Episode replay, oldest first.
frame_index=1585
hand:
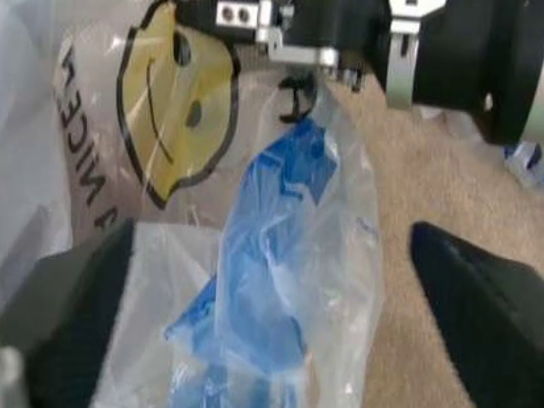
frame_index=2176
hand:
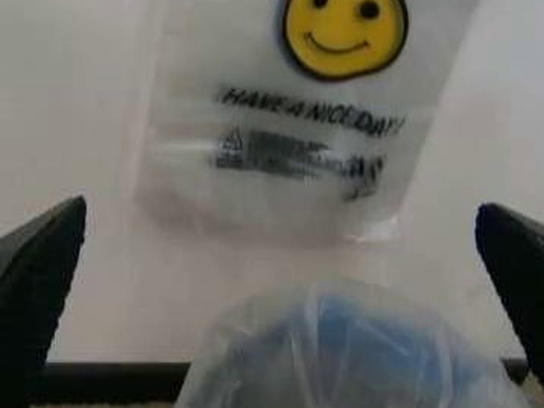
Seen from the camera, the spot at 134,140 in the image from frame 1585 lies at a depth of 26cm.
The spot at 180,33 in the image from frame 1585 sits 27cm from the camera.
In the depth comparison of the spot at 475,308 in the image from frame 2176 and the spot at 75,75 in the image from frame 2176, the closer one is the spot at 75,75 in the image from frame 2176.
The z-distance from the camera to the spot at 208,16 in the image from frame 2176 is 41cm.
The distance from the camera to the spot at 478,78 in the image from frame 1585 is 21cm.
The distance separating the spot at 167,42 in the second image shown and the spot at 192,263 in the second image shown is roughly 21cm.
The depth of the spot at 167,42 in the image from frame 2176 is 41cm.
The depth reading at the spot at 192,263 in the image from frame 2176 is 56cm.
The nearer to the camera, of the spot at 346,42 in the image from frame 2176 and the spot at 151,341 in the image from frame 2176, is the spot at 346,42 in the image from frame 2176.
